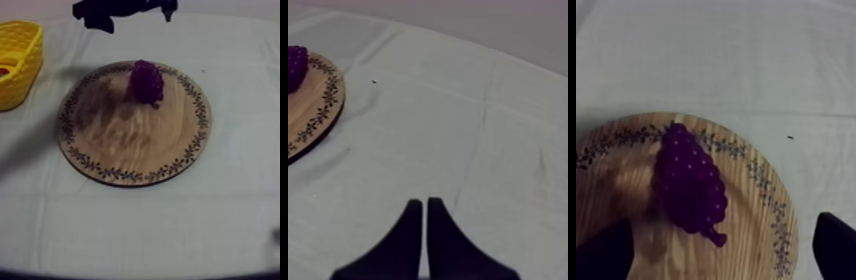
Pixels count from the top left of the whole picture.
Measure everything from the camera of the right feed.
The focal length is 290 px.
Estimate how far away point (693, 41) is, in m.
0.401
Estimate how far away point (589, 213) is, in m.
0.325
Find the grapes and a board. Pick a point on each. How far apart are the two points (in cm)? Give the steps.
Grapes: at (689, 182), depth: about 34.7 cm
Board: at (579, 194), depth: about 32.0 cm
Offset in the image plane: about 13.6 cm
Depth offset = 34.7 - 32.0 = 2.7 cm
Straight-line distance = sqrt(offset in the image plane^2 + depth offset^2) = sqrt(13.6^2 + 2.7^2) = 13.9 cm
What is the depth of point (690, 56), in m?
0.395
